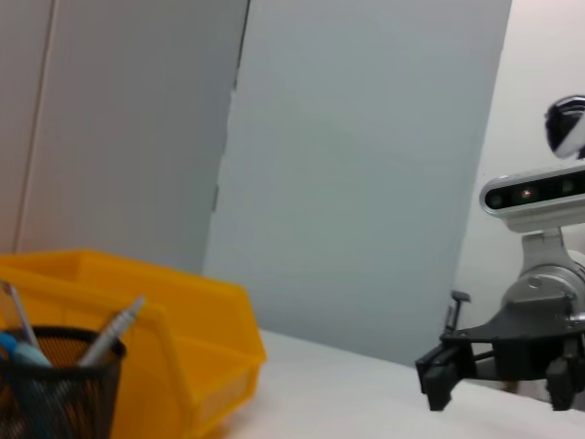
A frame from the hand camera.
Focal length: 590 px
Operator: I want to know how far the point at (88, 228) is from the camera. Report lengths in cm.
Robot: 65.6 cm
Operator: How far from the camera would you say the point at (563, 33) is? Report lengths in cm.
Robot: 241.5 cm
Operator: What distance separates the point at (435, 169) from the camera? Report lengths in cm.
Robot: 91.1 cm
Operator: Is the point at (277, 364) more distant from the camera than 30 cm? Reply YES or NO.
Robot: YES
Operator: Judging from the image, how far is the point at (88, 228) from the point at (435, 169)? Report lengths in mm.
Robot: 519 mm
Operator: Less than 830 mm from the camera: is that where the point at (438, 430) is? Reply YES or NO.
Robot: YES
